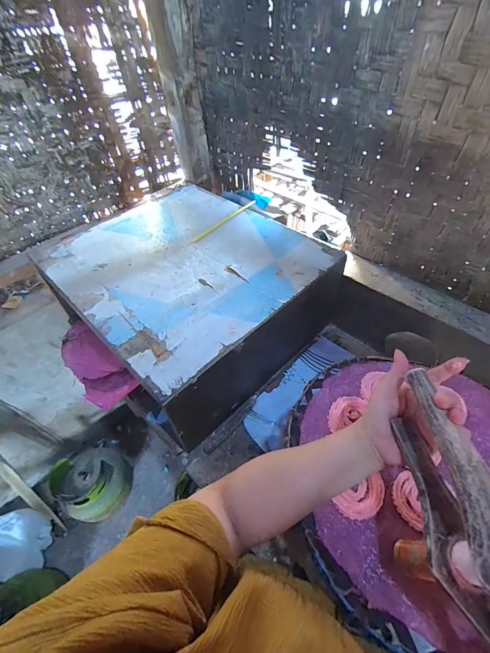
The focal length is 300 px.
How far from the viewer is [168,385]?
490 mm

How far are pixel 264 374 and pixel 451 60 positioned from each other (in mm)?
703

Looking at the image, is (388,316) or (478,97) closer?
(478,97)

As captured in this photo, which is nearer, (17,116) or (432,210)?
(432,210)

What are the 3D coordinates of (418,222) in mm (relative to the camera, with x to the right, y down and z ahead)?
(429, -257, 740)

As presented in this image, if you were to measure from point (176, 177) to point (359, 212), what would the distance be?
73.6 centimetres

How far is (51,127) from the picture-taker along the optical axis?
87.7 centimetres

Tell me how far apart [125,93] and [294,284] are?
869 millimetres

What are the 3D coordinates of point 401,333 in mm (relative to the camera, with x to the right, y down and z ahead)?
(393, 17, 746)

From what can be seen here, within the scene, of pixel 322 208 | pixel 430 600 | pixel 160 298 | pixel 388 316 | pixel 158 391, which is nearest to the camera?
pixel 430 600

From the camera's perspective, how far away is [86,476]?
117.0cm

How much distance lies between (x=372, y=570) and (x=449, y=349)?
1.673 feet

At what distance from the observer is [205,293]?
0.639 meters

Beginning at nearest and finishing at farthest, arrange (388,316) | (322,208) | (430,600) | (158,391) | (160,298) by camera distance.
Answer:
(430,600)
(158,391)
(160,298)
(388,316)
(322,208)

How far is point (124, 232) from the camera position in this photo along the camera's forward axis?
82.5 centimetres

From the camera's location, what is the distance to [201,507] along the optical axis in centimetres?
29.0

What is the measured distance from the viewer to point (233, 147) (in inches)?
41.67

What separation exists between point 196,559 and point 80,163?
1.136 meters

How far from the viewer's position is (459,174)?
2.018 feet

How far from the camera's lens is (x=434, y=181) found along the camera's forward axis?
2.157 feet

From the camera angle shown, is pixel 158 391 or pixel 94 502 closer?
pixel 158 391

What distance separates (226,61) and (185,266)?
0.644m

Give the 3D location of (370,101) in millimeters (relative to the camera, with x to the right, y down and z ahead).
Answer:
(281, -503, 667)
